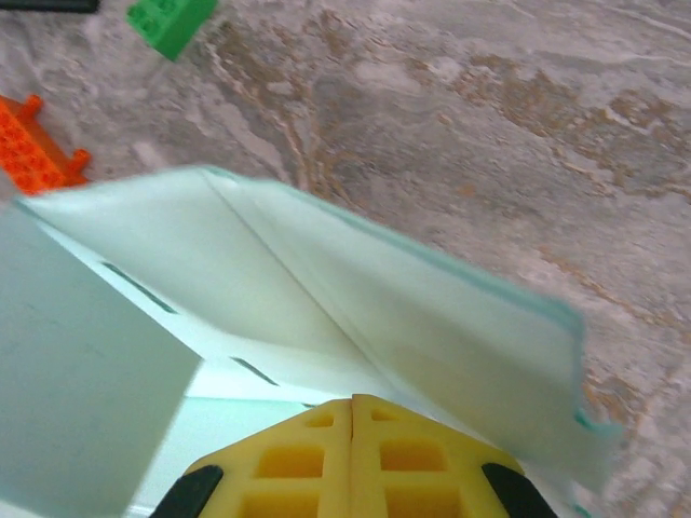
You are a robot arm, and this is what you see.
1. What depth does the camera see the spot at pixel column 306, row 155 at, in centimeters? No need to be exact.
Somewhere near 24cm.
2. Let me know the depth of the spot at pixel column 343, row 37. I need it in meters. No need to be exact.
Around 0.24m.
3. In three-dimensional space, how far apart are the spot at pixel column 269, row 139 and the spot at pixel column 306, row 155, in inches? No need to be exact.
Somewhere around 1in.
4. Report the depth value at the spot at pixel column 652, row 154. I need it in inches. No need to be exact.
About 7in.
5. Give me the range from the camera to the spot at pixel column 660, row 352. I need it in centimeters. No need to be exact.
Approximately 18cm.
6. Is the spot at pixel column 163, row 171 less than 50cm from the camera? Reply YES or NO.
YES
